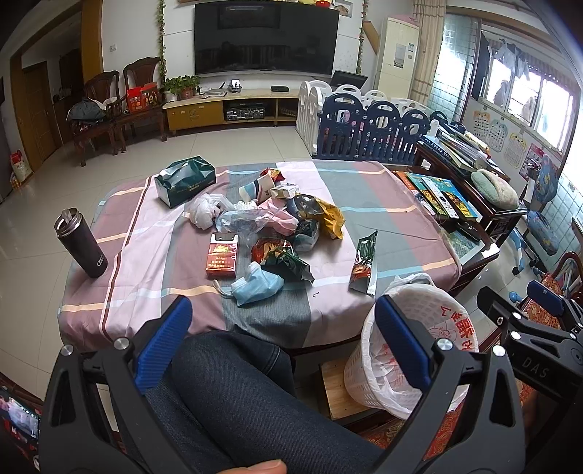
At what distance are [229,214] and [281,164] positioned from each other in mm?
328

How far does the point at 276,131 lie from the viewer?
228.3 cm

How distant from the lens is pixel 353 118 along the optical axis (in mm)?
1579

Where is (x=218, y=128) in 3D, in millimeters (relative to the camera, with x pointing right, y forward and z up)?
(-741, 2325, 1233)

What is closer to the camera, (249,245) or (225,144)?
(249,245)

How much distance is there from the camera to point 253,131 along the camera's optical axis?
2.25 m

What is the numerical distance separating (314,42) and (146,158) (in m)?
2.36

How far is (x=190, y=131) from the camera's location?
7.446 ft

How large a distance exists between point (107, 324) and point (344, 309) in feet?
1.49

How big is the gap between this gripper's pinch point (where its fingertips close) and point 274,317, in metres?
0.25

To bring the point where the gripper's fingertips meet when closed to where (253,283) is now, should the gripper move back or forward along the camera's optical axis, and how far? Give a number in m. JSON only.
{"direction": "forward", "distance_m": 0.234}

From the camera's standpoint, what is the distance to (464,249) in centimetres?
50.5

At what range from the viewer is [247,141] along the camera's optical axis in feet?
6.78

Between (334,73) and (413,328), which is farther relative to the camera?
(334,73)

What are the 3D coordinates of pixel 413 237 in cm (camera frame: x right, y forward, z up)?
(34.7, 52.0, -0.9)

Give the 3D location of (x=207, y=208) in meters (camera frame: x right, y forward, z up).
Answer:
(-0.165, 0.480, 0.057)

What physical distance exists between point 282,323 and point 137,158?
89.96 inches

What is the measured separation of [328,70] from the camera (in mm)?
2259

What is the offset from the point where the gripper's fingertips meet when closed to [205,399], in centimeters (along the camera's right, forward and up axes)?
(-9.2, 7.5, -16.5)

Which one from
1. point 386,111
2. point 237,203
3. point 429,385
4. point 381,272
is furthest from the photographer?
point 386,111

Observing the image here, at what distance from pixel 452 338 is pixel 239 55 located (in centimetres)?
294.8

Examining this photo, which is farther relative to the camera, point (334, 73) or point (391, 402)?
point (334, 73)

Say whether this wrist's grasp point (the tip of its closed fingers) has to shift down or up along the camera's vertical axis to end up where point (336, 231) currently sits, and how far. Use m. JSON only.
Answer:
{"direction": "up", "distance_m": 0.040}

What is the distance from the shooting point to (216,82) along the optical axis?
2.17 metres

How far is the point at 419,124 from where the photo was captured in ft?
5.30

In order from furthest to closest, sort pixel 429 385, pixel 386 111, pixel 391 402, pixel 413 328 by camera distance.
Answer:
pixel 386 111
pixel 391 402
pixel 413 328
pixel 429 385

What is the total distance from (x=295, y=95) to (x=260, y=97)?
0.38 meters
